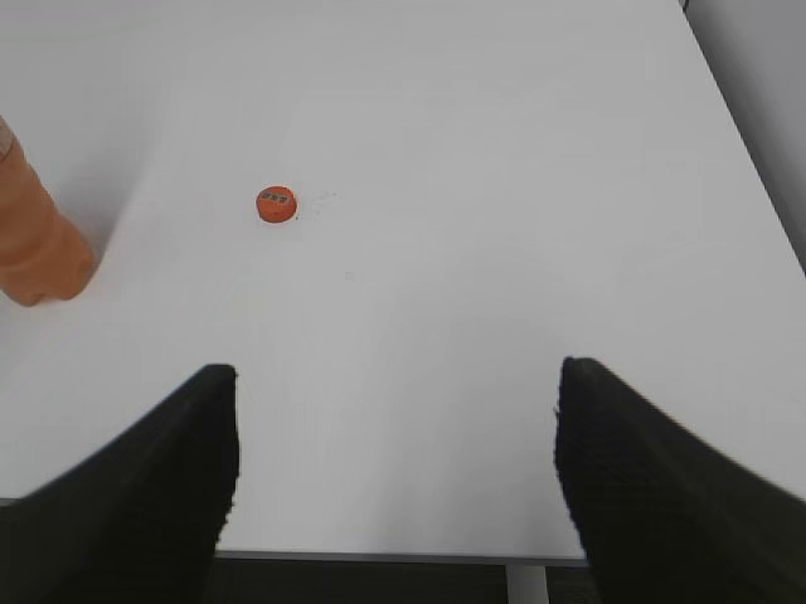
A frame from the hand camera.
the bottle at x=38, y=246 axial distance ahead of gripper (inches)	11.4
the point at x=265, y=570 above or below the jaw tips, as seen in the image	below
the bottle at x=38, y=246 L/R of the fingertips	left
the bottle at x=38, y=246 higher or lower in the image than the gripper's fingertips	higher
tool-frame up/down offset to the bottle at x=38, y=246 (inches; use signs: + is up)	-3.0
